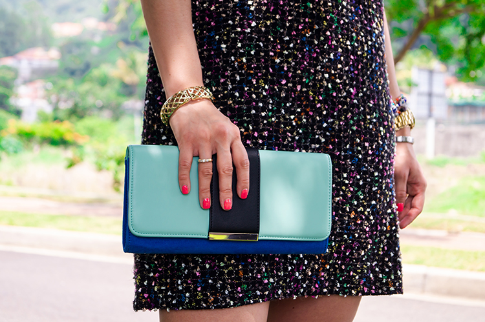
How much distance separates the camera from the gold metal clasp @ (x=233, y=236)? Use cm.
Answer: 95.6
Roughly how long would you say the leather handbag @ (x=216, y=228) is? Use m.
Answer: 0.274
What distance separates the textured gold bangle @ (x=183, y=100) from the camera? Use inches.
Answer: 37.3
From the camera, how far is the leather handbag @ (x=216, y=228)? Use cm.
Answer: 95.6
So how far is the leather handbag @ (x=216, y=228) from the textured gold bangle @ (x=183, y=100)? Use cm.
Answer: 17.4
